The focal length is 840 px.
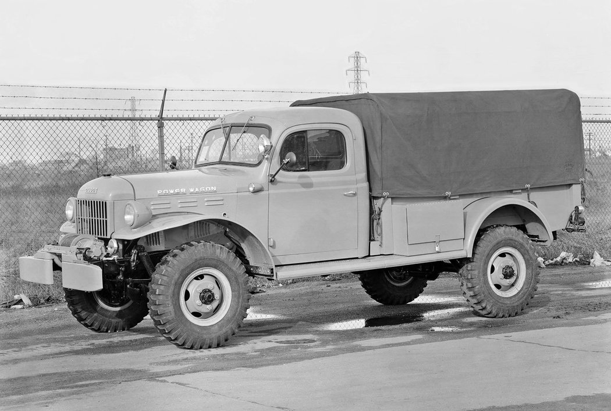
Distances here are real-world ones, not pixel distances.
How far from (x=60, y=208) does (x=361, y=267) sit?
47.2 feet

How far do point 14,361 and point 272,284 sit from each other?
5.30 m

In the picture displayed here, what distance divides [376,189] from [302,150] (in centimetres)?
95

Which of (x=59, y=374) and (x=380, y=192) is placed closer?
(x=59, y=374)

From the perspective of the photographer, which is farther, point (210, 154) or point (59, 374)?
point (210, 154)

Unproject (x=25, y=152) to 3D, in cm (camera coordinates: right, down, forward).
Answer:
(-507, -97, 1521)

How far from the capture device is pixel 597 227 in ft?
55.1

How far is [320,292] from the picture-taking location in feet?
39.4

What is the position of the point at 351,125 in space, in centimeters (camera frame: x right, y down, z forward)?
(51, -88, 930)

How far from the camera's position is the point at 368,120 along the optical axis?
9.40 m

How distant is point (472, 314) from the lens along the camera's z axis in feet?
32.9

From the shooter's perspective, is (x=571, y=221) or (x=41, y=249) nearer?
(x=41, y=249)

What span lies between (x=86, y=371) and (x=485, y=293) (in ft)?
15.2

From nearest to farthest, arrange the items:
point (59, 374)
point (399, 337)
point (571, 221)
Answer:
point (59, 374)
point (399, 337)
point (571, 221)

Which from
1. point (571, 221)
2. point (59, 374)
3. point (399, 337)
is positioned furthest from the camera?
point (571, 221)

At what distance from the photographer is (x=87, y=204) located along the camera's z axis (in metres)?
8.69

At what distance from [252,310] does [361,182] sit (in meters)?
2.41

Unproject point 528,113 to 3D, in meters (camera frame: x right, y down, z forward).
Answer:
(2.71, -1.12, 10.23)

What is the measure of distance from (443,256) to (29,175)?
22184 millimetres

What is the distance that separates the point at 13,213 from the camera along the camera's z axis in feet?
65.6

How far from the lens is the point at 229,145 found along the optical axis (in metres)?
9.33

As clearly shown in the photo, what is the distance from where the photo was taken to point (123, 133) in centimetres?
1450

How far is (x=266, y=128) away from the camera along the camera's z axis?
9.05 meters
